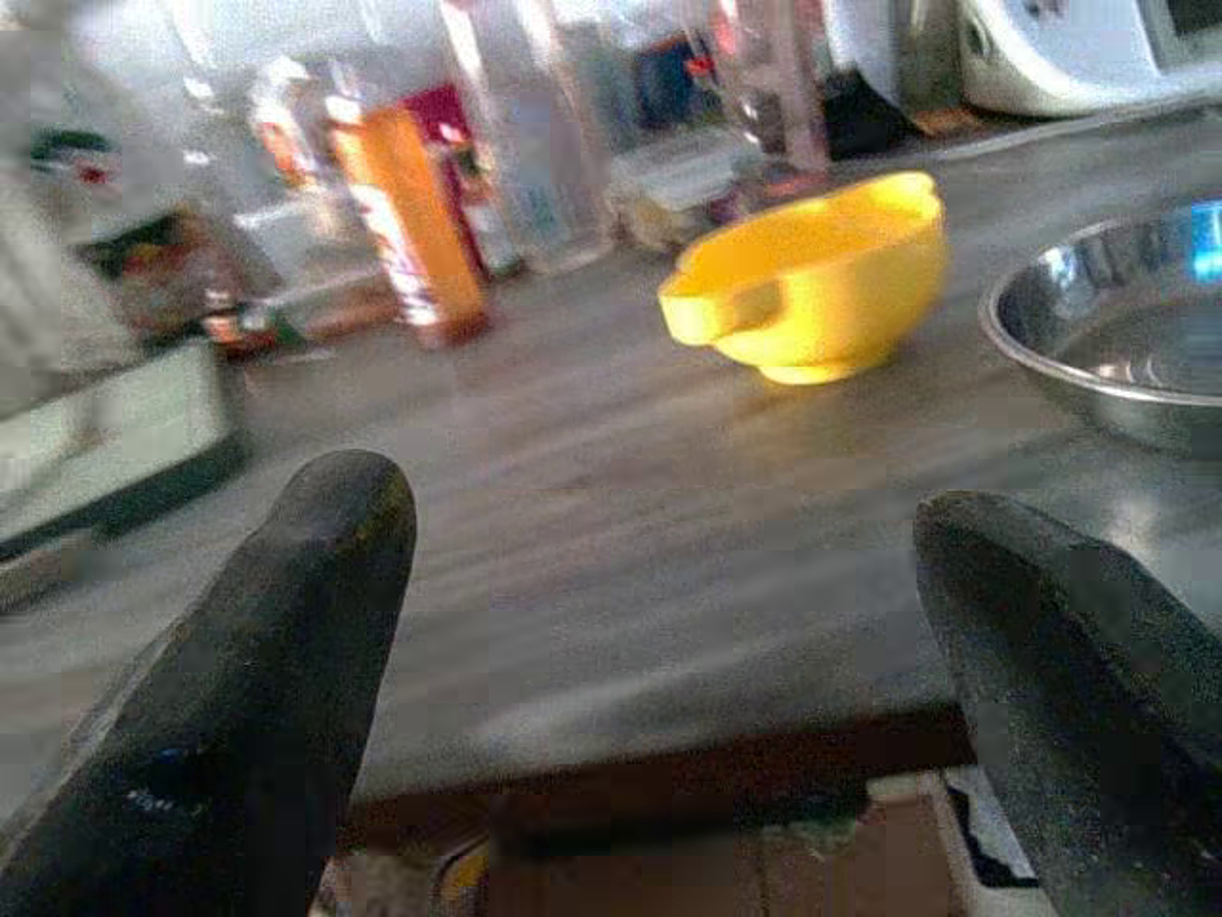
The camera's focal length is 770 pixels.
The bowl lies at roughly 10.2 inches from the camera.
The real width of the bowl is roughly 4.0 inches.
